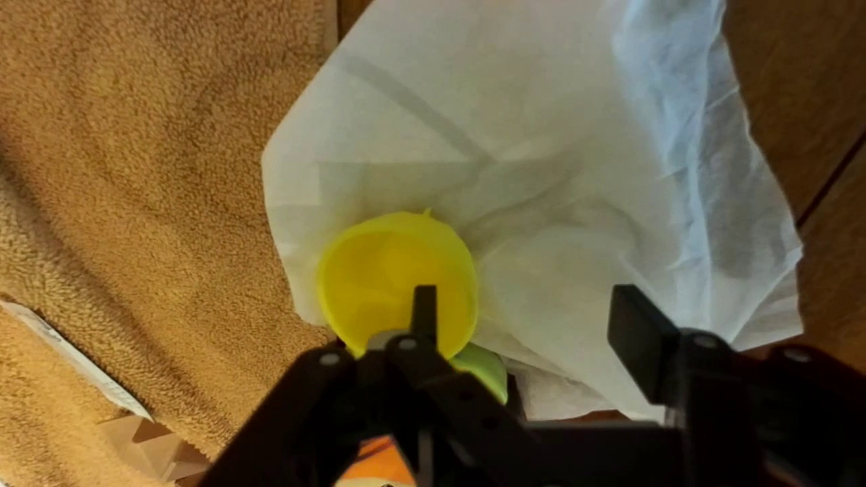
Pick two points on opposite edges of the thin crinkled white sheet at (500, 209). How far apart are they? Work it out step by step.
True span ≈ 18.5 cm
Edges: (266, 209), (790, 209)
Apparent span = 790 - 266 = 524 px
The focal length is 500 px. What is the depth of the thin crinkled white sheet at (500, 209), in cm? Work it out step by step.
Depth = focal length × true span / apparent span = 500 × 18.5 / 524 = 17.7 cm
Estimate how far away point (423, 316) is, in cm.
14.1
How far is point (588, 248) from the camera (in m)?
0.174
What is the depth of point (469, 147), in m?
0.174
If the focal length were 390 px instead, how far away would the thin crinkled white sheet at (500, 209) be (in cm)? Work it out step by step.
Depth = focal length × true span / apparent span = 390 × 18.5 / 524 = 13.8 cm
